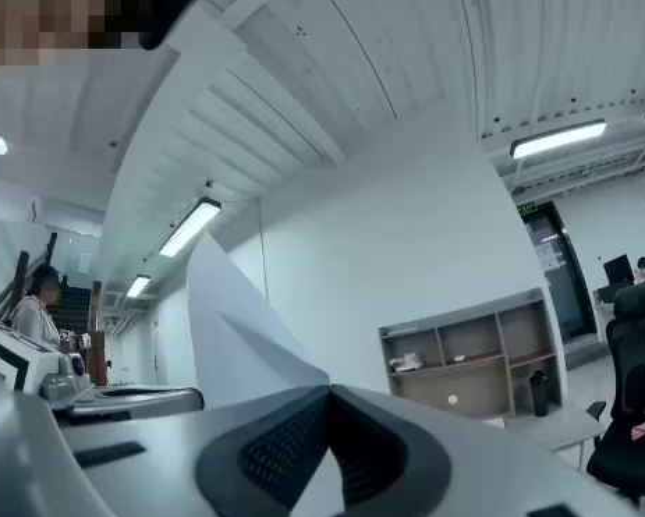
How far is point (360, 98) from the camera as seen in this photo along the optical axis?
1403mm

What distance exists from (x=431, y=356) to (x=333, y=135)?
1.825m

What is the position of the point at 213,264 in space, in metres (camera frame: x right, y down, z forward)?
(-0.086, 0.003, 0.159)

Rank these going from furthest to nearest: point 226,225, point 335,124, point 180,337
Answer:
point 180,337 → point 226,225 → point 335,124

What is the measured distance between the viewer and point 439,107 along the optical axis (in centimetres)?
135.2

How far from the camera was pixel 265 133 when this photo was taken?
1.615 m

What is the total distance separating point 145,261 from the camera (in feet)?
9.516

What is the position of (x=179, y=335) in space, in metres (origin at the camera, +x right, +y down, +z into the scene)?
(-2.302, 1.153, 2.874)

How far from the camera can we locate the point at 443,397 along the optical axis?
0.919 m

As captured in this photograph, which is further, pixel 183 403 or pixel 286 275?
pixel 286 275

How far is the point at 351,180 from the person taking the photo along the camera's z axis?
64.20 inches

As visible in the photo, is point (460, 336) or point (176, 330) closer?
point (460, 336)

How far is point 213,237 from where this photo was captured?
2.664 metres

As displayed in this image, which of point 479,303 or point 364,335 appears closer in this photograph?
point 479,303

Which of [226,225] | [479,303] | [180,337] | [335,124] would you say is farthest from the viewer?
[180,337]

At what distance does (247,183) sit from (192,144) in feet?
2.122

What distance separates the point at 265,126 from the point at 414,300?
66.62 inches

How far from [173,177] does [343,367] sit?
2238mm

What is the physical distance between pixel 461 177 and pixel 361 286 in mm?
974

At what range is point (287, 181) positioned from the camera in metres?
2.067

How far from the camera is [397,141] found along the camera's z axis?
1.485 m

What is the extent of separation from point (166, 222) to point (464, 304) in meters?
3.062

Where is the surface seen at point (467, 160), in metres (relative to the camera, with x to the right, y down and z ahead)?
(0.931, -0.667, 1.163)
